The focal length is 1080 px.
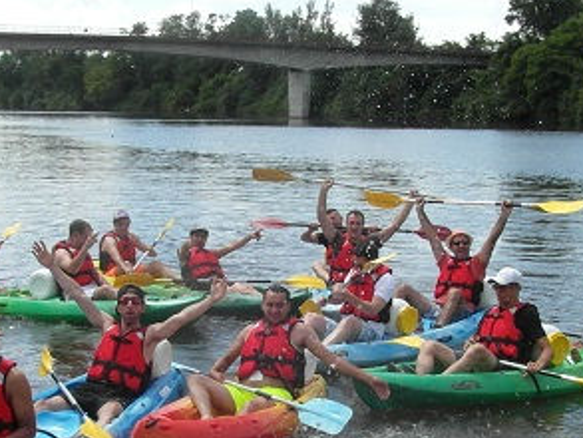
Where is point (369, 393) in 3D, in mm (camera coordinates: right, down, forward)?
(633, 1427, 8817)

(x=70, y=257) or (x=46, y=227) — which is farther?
(x=46, y=227)

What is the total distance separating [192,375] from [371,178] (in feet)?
96.8

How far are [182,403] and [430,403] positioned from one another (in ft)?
7.71

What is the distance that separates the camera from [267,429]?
7.80m

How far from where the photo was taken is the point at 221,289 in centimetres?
865

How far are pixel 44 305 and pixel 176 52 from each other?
61.1m

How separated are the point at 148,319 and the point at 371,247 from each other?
2.70 meters

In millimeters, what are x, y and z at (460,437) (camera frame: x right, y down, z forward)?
(1327, 1715, 8473)

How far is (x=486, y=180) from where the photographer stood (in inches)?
1419

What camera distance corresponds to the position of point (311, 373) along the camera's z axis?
9.00 metres

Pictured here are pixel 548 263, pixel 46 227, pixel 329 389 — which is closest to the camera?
pixel 329 389

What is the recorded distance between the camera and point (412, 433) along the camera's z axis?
8562 millimetres

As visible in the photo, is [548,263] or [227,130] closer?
[548,263]

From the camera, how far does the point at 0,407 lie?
6.66 m

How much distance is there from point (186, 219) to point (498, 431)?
639 inches

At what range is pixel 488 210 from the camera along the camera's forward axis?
1067 inches

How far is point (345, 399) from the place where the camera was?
9.68 m

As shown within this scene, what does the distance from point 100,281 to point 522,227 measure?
41.3ft

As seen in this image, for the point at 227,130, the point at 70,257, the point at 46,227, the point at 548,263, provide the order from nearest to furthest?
the point at 70,257
the point at 548,263
the point at 46,227
the point at 227,130

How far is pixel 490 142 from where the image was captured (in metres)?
61.1

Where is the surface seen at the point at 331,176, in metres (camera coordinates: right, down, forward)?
(1.36, -1.45, 37.22)

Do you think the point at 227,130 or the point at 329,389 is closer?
the point at 329,389
